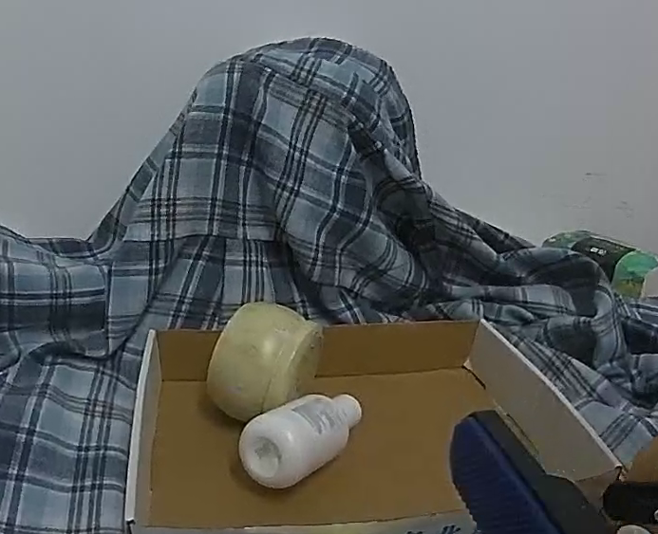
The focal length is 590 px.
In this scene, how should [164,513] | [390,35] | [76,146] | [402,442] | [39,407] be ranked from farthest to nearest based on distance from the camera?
[390,35], [76,146], [402,442], [39,407], [164,513]

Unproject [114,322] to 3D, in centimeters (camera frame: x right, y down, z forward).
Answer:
(-14.2, 3.8, 37.0)

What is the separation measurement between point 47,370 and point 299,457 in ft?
0.586

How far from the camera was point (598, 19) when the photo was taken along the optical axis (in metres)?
0.627

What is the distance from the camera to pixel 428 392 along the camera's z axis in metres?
0.402

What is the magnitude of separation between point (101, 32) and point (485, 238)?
385 millimetres

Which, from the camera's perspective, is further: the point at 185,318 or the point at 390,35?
the point at 390,35

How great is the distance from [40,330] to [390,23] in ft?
1.424

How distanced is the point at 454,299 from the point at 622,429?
0.192m

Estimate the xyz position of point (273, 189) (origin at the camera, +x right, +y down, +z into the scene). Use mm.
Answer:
(-38, -54, 402)

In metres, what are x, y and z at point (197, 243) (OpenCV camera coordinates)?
(-0.090, -0.016, 0.396)

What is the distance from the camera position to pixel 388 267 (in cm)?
46.2

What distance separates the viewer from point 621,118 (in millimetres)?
687

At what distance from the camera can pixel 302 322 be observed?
0.337m

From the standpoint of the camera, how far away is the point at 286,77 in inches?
15.83

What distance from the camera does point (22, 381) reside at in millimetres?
318

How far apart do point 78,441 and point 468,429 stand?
0.862ft

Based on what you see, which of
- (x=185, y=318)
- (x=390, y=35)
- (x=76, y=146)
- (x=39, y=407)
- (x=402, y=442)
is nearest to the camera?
(x=39, y=407)

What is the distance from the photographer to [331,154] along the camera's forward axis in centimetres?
41.9

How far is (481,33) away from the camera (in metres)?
0.586

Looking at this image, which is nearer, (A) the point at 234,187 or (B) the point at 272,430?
(B) the point at 272,430

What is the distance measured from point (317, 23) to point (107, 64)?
0.204 meters

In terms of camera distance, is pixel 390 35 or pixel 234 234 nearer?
pixel 234 234
